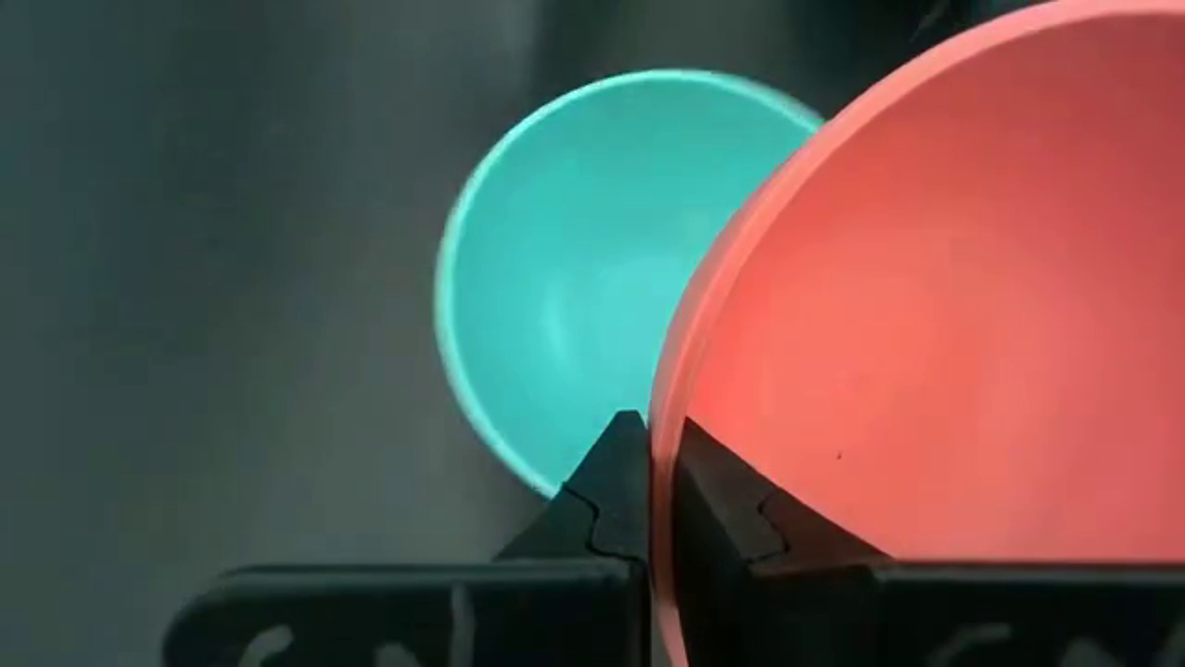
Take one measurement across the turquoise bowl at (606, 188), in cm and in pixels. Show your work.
True size ≈ 13.5 cm
Edges: (476, 427), (693, 71)
Apparent size = √((693 − 476)² + (427 − 71)²) = 417 px
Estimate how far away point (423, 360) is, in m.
0.34
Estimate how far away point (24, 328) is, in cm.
32.8
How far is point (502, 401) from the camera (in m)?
0.20
